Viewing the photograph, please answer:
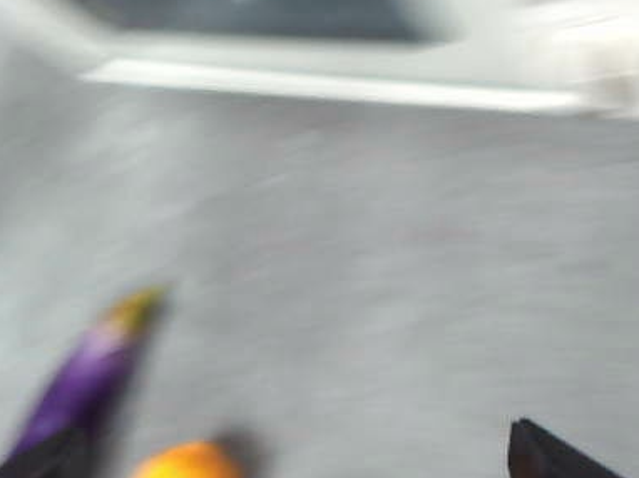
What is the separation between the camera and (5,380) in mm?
470

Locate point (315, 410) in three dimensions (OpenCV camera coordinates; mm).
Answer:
(-2, 83, 360)

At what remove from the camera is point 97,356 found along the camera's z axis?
1.375 ft

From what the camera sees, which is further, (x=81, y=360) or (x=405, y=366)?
(x=81, y=360)

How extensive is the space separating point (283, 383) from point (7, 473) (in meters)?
0.28

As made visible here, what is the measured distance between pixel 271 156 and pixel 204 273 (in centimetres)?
7.6

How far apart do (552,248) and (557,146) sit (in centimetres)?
4.9

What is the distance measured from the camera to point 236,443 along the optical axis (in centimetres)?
37.5

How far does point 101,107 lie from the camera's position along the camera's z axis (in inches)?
20.10

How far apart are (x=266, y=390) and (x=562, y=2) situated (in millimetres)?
226

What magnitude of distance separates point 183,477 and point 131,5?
23.4cm

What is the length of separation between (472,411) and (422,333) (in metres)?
0.04

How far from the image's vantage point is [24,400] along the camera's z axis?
0.46 metres

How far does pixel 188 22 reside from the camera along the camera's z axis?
1.244 feet

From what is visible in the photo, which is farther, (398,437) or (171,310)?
(171,310)

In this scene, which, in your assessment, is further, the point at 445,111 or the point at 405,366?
the point at 445,111

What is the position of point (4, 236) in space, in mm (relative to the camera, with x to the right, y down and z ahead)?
(-217, -2, 515)

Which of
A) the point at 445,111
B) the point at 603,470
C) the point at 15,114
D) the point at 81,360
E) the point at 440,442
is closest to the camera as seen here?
the point at 603,470

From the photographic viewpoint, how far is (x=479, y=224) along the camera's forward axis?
0.35 meters

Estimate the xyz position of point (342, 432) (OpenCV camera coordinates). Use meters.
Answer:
(0.011, 0.091, 0.351)

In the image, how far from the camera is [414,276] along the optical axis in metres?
0.36

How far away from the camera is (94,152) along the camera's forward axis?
0.50 meters

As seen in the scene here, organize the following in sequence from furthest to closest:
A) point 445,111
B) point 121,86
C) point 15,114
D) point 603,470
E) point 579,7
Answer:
1. point 15,114
2. point 121,86
3. point 445,111
4. point 579,7
5. point 603,470
